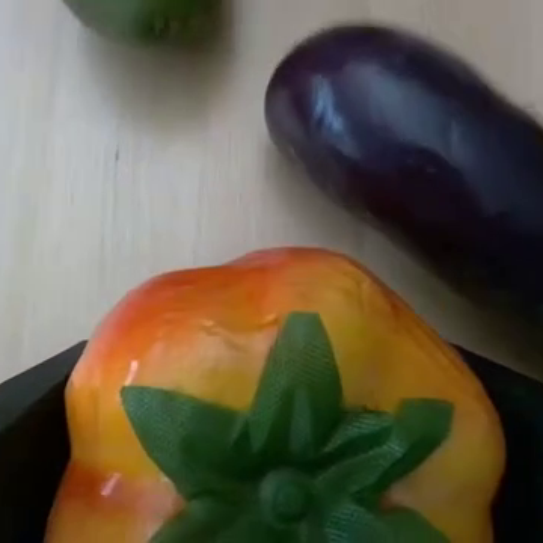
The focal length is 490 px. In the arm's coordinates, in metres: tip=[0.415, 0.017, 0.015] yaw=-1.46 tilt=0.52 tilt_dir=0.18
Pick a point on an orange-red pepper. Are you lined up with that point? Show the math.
Orange-red pepper: pixel (284, 408)
Where the gripper would land: (271, 362)
Gap right in the image ≈ -0.001 m
Gap up in the image ≈ -0.006 m
Image right, in the arm's axes = (cos(yaw), sin(yaw)) = (cos(-1.46), sin(-1.46)) = (0.111, -0.994)
Image up, in the arm's axes = (-sin(yaw), cos(yaw)) = (0.994, 0.111)
Move = gap right × image right + gap up × image up = -0.001 × (0.111, -0.994) + (-0.006) × (0.994, 0.111) = (-0.006, 0.000) m
New position = tip + move = (0.415, 0.017) + (-0.006, 0.000) = (0.409, 0.017) m
Distance to move = √((-0.006)² + 0.000²) = 0.006 m
Lined up (within 0.02 m)? 0.006 < 0.02, so yes
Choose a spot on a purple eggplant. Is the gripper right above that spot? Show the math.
Purple eggplant: pixel (463, 166)
Where the gripper would land: (271, 362)
Gap right in the image ≈ 0.041 m
Gap up in the image ≈ 0.041 m
Image right, in the arm's axes = (cos(yaw), sin(yaw)) = (cos(-1.46), sin(-1.46)) = (0.111, -0.994)
Image up, in the arm's axes = (-sin(yaw), cos(yaw)) = (0.994, 0.111)
Move = gap right × image right + gap up × image up = 0.041 × (0.111, -0.994) + 0.041 × (0.994, 0.111) = (0.045, -0.036) m
New position = tip + move = (0.415, 0.017) + (0.045, -0.036) = (0.460, -0.019) m
Distance to move = √(0.045² + (-0.036)²) = 0.058 m
Lined up (within 0.02 m)? 0.058 ≥ 0.02, so no
